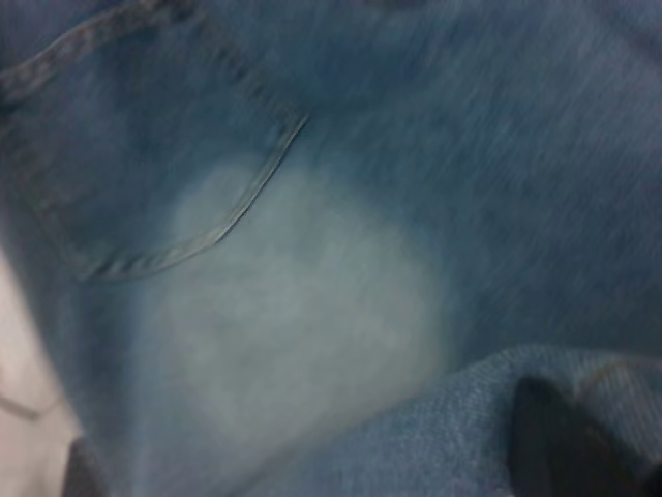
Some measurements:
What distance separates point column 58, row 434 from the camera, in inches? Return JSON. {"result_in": 19.6}
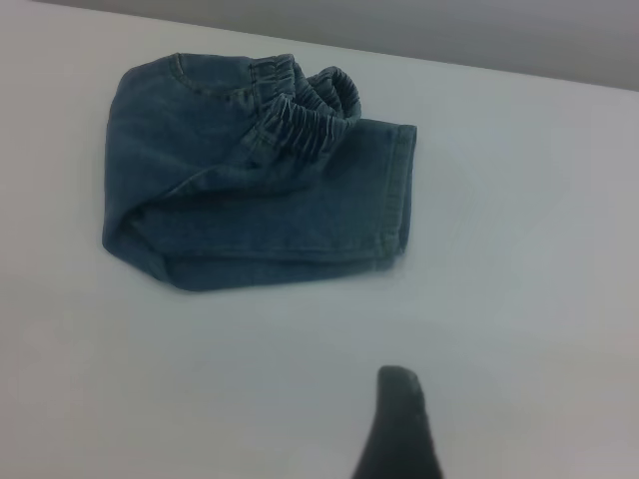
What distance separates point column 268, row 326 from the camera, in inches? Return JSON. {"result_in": 20.4}
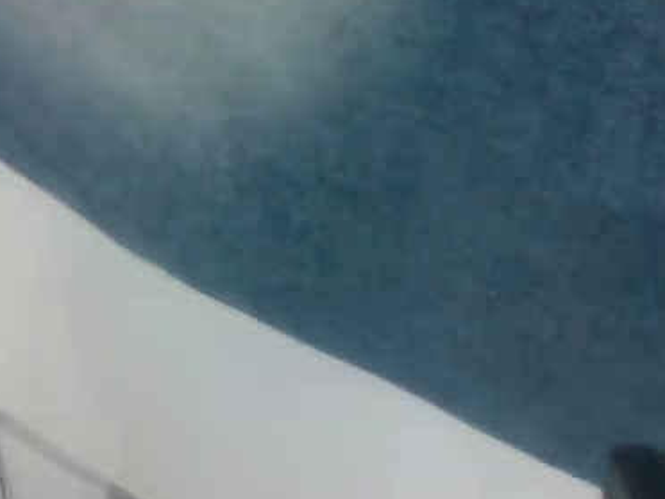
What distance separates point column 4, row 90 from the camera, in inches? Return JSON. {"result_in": 9.7}
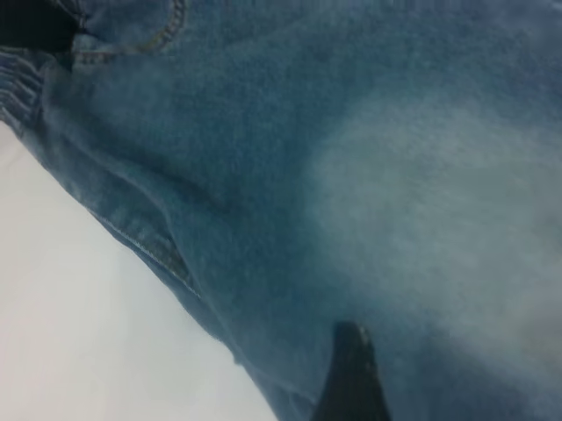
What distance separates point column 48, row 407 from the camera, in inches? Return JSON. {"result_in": 12.5}
